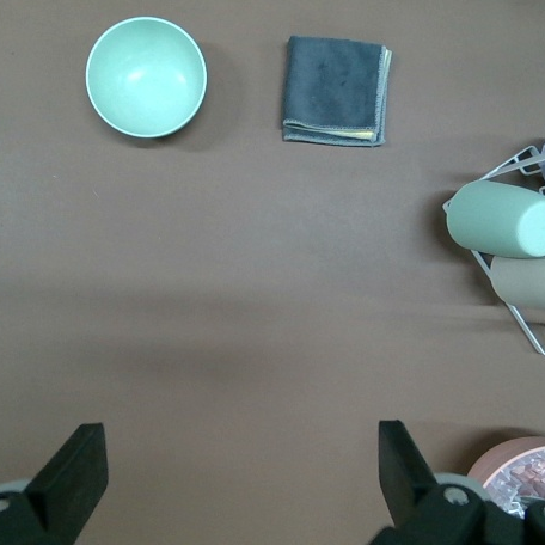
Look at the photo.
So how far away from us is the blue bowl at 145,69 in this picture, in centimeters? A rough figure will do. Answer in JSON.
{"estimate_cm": 55}

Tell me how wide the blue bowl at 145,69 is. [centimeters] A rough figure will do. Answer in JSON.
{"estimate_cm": 13}

